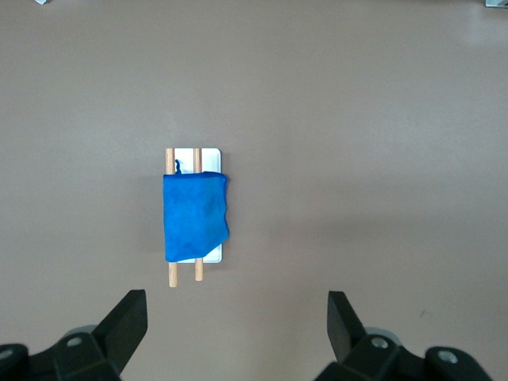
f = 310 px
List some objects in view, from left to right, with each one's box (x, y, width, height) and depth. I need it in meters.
- blue cloth: [163, 172, 66, 90]; 0.537 m
- wooden stick: [165, 148, 13, 139]; 0.506 m
- white plastic tray: [175, 148, 47, 115]; 0.631 m
- wooden stick: [194, 148, 9, 133]; 0.536 m

